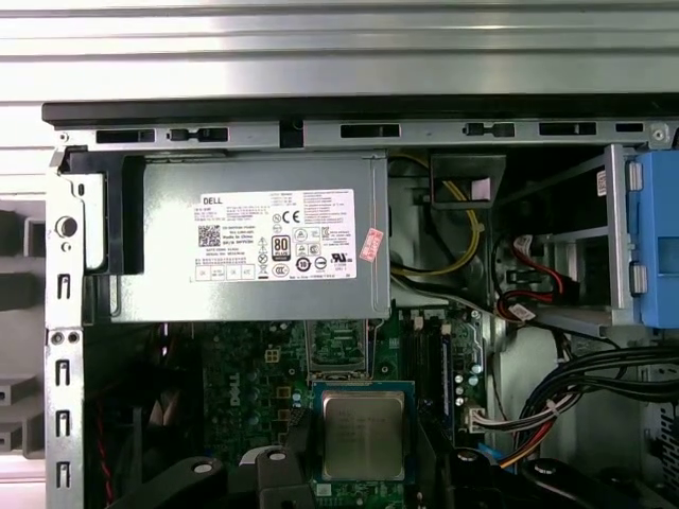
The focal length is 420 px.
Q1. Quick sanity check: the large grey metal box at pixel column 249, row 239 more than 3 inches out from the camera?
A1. Yes.

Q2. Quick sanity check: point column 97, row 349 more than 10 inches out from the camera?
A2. No.

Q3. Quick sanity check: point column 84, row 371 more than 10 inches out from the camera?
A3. No.

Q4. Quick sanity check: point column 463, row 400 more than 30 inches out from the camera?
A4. No.

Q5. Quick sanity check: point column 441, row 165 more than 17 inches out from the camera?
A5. No.

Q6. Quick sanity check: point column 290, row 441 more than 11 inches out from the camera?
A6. No.

